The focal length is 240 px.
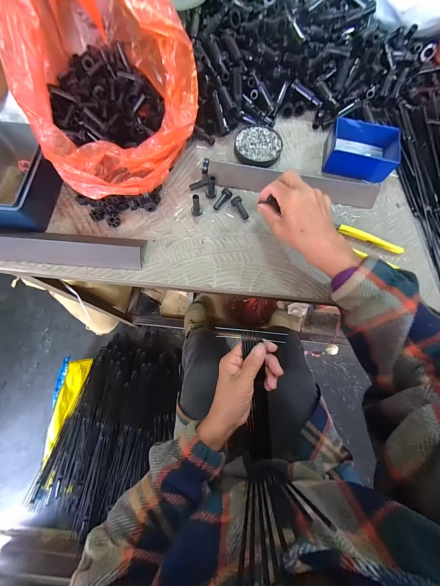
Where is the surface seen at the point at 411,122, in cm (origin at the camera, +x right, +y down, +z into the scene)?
(36.7, -32.6, 45.3)

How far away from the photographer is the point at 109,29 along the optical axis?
0.399m

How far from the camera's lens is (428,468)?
213 mm

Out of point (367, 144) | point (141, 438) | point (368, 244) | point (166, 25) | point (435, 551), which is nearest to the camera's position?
point (435, 551)

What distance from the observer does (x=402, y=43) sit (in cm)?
47.9

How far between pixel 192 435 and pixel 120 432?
2.374 ft

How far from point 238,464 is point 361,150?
60.7cm

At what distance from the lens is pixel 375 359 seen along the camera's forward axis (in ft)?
0.965

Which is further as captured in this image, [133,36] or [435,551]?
[133,36]

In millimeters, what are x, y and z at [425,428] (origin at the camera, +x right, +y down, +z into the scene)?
(193, 128, 222)

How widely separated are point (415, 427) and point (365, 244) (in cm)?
26.6

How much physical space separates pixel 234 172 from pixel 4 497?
1495mm

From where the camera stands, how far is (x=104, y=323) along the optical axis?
43.56 inches

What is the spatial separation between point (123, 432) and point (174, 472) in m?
0.709

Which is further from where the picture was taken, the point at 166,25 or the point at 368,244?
the point at 368,244

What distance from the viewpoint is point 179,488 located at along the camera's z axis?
0.908 feet

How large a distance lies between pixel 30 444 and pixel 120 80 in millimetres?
1343

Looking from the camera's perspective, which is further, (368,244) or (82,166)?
(368,244)

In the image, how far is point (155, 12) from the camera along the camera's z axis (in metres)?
0.289

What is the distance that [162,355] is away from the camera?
98.4 centimetres

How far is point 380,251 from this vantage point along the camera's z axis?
382mm

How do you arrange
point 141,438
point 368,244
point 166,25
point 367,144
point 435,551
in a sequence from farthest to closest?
point 141,438 > point 367,144 > point 368,244 > point 166,25 > point 435,551

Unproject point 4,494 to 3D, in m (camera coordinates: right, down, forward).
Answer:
(-0.883, 0.828, 0.969)
